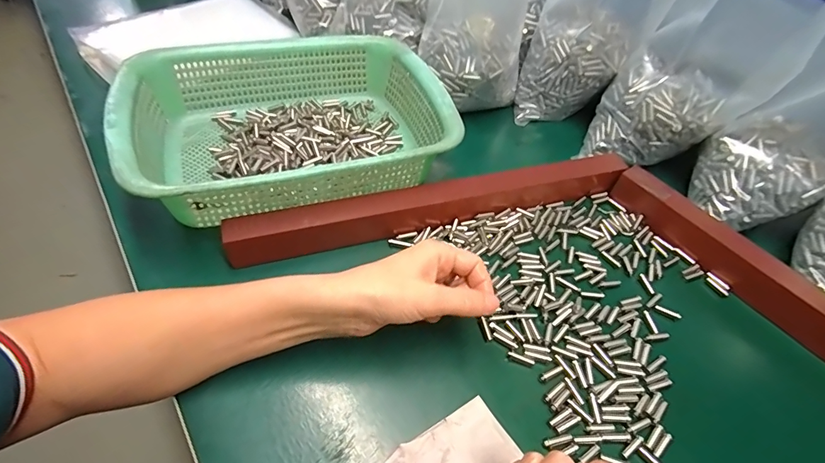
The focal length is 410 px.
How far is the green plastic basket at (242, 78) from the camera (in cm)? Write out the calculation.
Endpoints: (105, 146), (460, 116)
Physical size ≈ 35.7 cm
Size in pixels = √((460 - 105)² + (146 - 116)²) = 356 px
Distance = focal length × physical size / size in pixels = 410 × 35.7 / 356 = 41.1 cm
